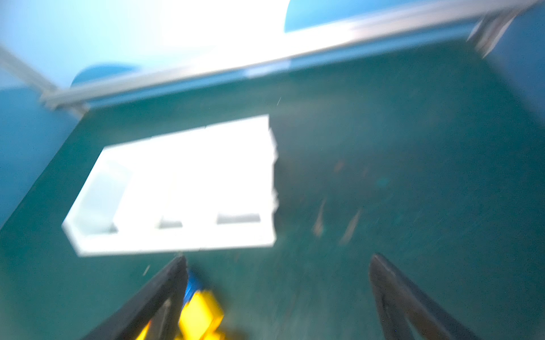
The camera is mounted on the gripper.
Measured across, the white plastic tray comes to two hundred millimetres.
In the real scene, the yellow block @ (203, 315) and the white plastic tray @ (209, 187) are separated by one hundred eighty-eight millimetres, point to point.
